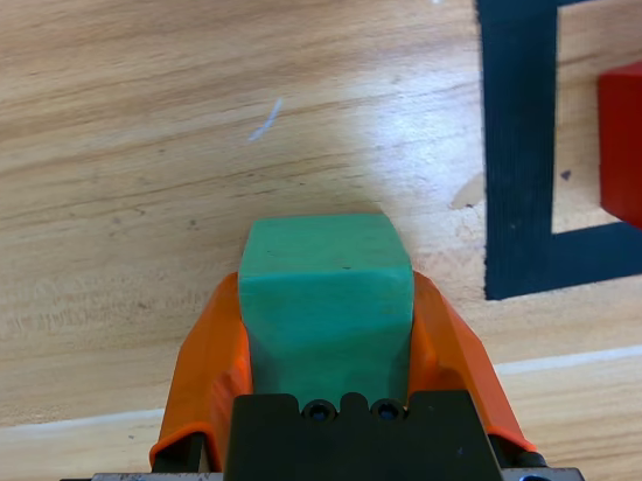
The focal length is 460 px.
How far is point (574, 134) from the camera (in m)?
0.13
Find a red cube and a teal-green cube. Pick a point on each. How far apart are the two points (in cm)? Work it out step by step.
Red cube: at (634, 91), depth ~ 10.9 cm
Teal-green cube: at (325, 280), depth ~ 10.5 cm
Offset across the image ~ 8.7 cm
Depth offset = 10.9 - 10.5 = 0.4 cm
Total distance = sqrt(offset across the image**2 + depth offset**2) = sqrt(8.7**2 + 0.4**2) = 8.7 cm
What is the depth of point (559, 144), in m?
0.13
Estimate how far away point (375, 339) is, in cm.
11.1
